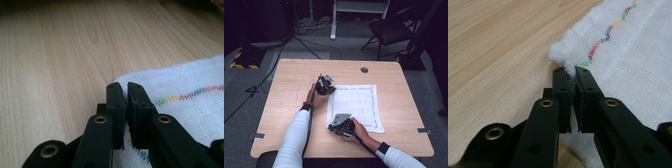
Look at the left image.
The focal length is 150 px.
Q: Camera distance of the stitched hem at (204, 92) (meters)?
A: 0.104 meters or so.
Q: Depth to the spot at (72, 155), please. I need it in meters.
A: That's 0.061 meters.
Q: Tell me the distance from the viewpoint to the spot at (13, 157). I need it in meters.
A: It's 0.092 meters away.
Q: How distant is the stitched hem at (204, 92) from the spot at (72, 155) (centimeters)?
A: Around 9.3 centimeters.
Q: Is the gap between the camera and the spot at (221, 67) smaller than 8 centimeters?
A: nope
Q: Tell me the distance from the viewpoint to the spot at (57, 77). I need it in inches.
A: Close to 4.7 inches.
